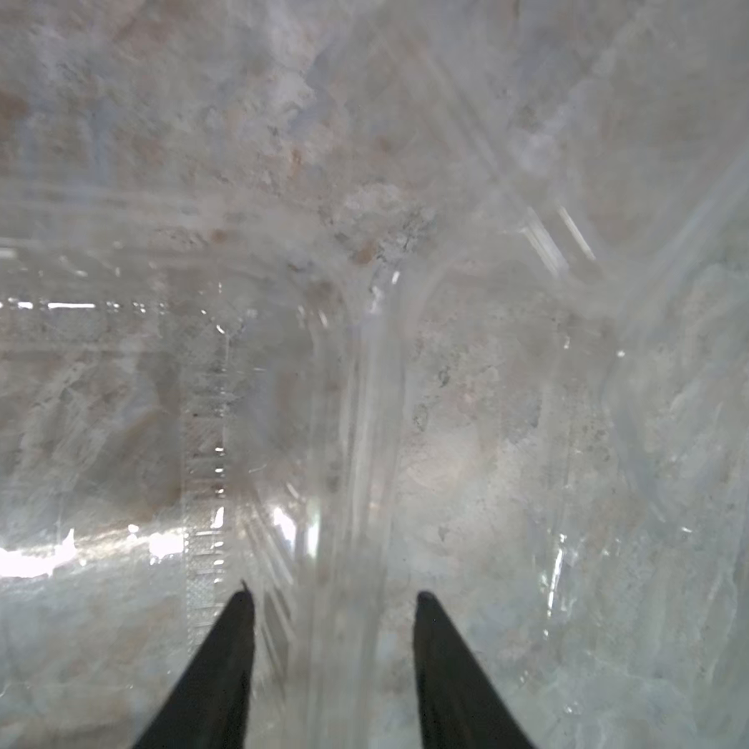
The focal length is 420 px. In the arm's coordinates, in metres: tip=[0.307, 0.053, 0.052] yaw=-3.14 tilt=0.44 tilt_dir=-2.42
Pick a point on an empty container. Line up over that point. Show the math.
Empty container: at (58, 402)
Spot straight below the gripper: (298, 515)
Offset right in the image: about -0.062 m
Offset up in the image: about 0.040 m
Image right, in the arm's axes = (cos(yaw), sin(yaw)) = (cos(-3.14), sin(-3.14)) = (-1.000, -0.002)
Image up, in the arm's axes = (-sin(yaw), cos(yaw)) = (0.002, -1.000)
Move = offset right * image right + offset up * image up = -0.062 * (-1.000, -0.002) + 0.040 * (0.002, -1.000) = (0.062, -0.040) m
Goal = tip + move = (0.307, 0.053) + (0.062, -0.040) = (0.369, 0.013) m
Length of the move = sqrt(0.062^2 + (-0.040)^2) = 0.074 m
Lined up before moving (within 0.02 m)? 0.074 >= 0.02, so no
